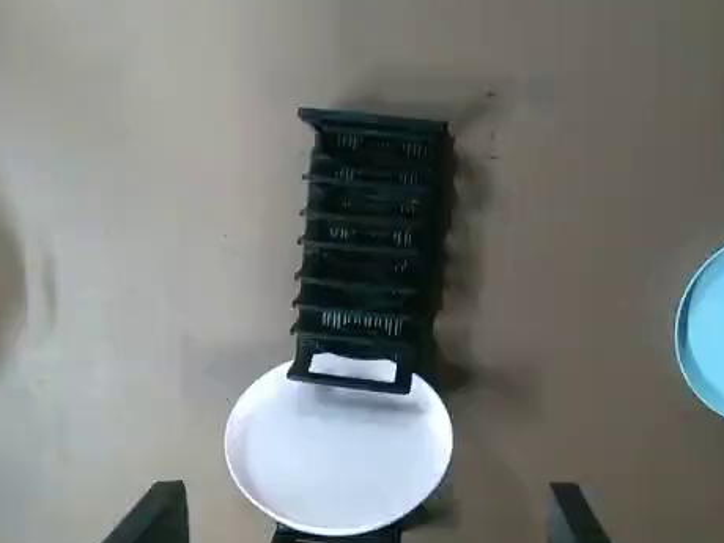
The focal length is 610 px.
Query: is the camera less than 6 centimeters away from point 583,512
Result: no
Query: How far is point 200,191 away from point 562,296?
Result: about 35.6 centimeters
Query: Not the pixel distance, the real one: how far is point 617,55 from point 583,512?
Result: about 50.2 centimeters
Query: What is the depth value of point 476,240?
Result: about 56.4 centimeters
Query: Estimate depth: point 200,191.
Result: about 59.0 centimeters
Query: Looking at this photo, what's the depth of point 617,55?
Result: about 52.3 centimeters
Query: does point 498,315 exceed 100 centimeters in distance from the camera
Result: no
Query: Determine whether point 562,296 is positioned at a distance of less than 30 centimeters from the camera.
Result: no
